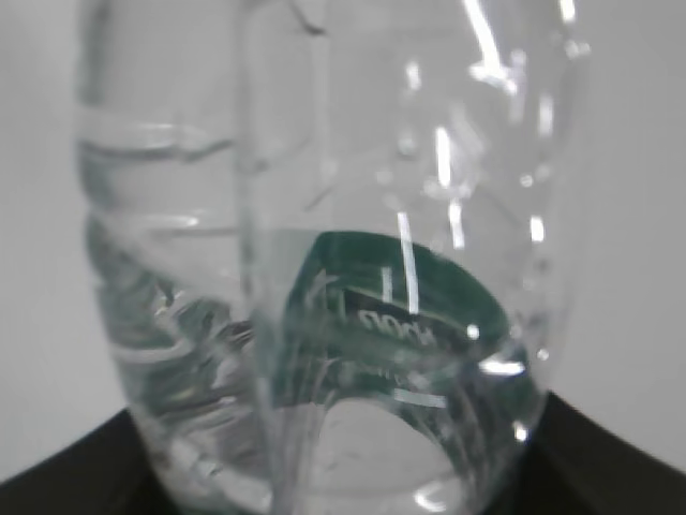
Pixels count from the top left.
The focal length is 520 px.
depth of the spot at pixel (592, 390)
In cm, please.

25.4 cm

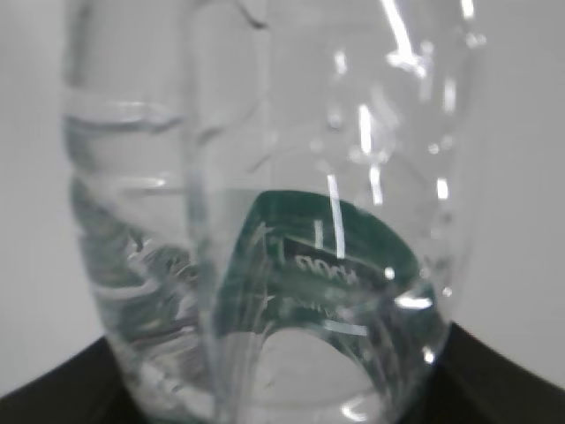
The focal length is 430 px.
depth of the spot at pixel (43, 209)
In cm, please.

29.7 cm

